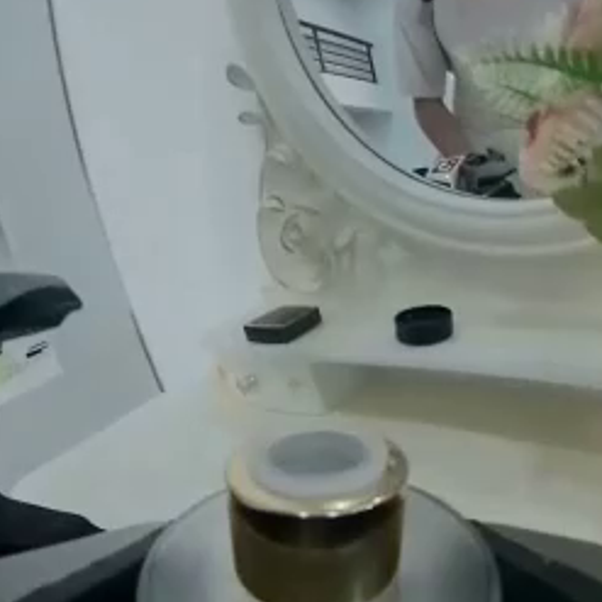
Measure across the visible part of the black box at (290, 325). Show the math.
Physical size ≈ 7.6 cm
Edges: (244, 325), (318, 325)
Size in the image = 318 - 244 = 74 px
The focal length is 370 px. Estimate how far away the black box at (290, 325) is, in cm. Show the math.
Distance = focal length · physical size / size in the image = 370 · 7.6 / 74 = 38.0 cm
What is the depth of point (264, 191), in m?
0.436
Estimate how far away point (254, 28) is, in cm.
32.8
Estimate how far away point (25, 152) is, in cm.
69.0
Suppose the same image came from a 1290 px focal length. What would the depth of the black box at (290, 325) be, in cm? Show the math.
Distance = focal length · physical size / size in the image = 1290 · 7.6 / 74 = 132.5 cm
